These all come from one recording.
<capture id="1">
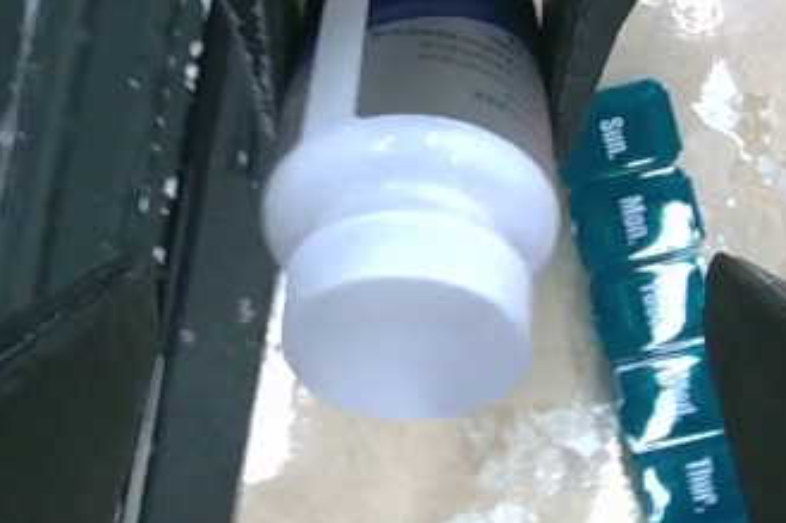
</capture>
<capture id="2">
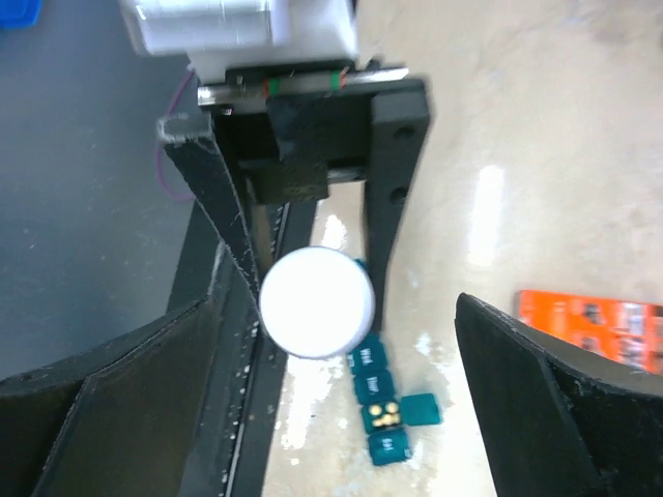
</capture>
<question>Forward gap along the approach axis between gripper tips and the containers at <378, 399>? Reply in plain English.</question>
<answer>It's 6.4 cm.</answer>
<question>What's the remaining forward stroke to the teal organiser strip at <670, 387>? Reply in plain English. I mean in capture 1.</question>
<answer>Estimated 5.2 cm.</answer>
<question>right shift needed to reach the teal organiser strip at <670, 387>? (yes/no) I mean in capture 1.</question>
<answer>yes</answer>
